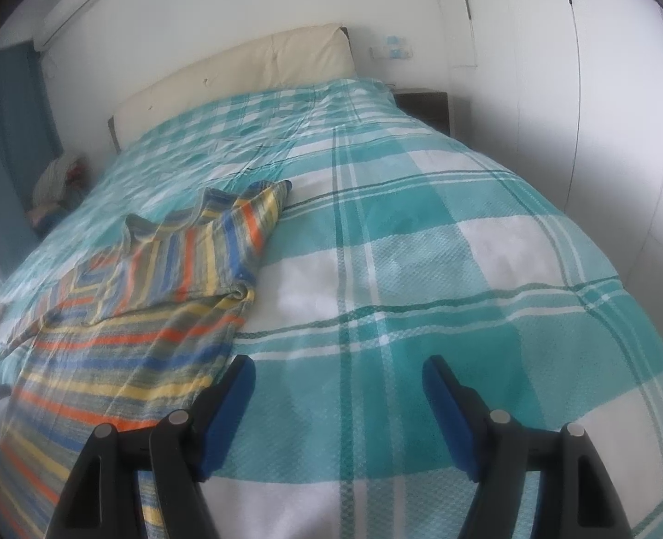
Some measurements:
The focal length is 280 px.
The depth of pixel (365, 134) is 45.7cm.
Of the pair pixel (513, 239) and the dark bedside table at (425, 104), the one farther out is the dark bedside table at (425, 104).
Seen from the camera, pixel (123, 308) lies at a depth of 22.5cm.
From where the picture was taken, the cream headboard at (241, 74) is about 122.6cm away.
The image puts pixel (437, 326) at a depth of 14.2cm.
The 3D distance between the cream headboard at (241, 74) and the dark bedside table at (425, 104) comes to 99.2cm.
The range from the camera to pixel (448, 249) is 18.5cm.
